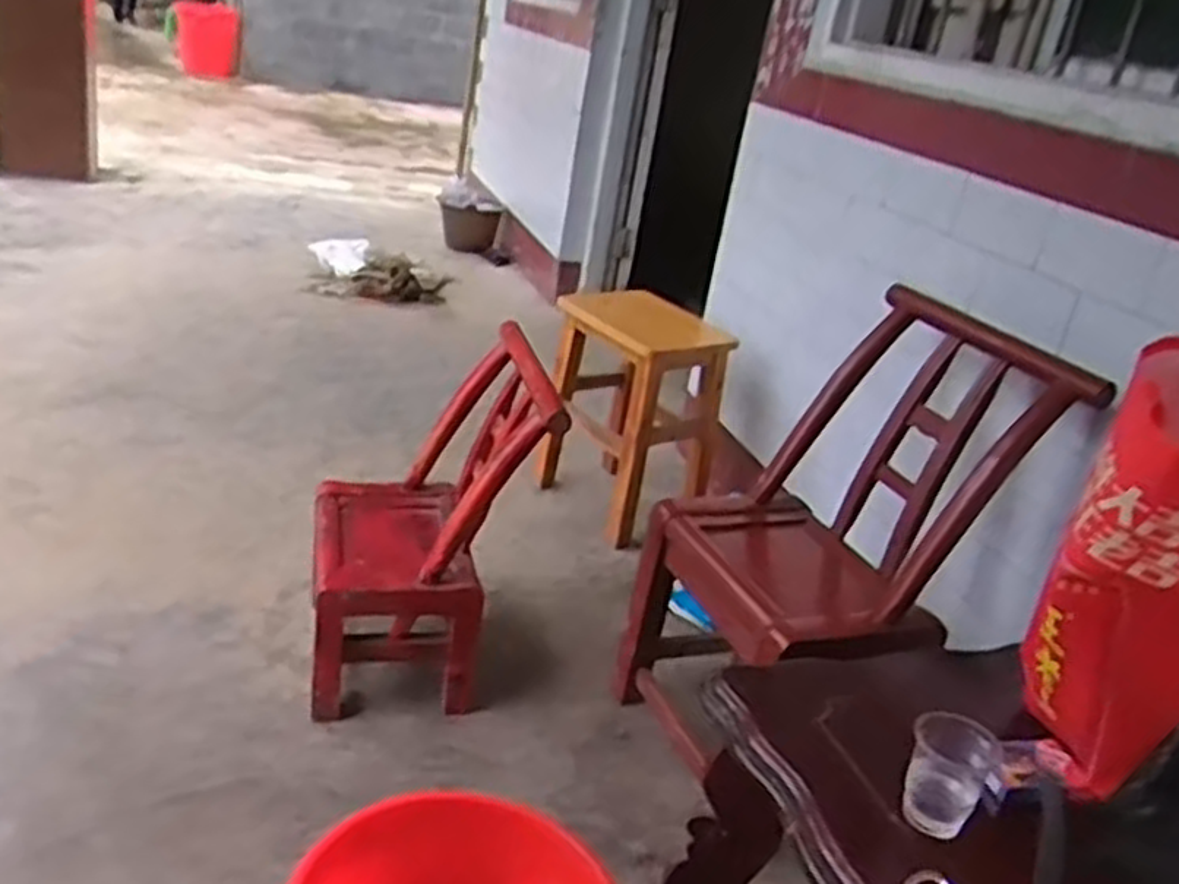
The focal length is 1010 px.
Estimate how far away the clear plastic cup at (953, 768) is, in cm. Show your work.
Endpoints: (947, 712), (947, 841)
Real size: about 10.3 cm
Apparent size = 841 - 712 = 129 px
Depth = focal length * real size / apparent size = 1010 * 10.3 / 129 = 80.6 cm
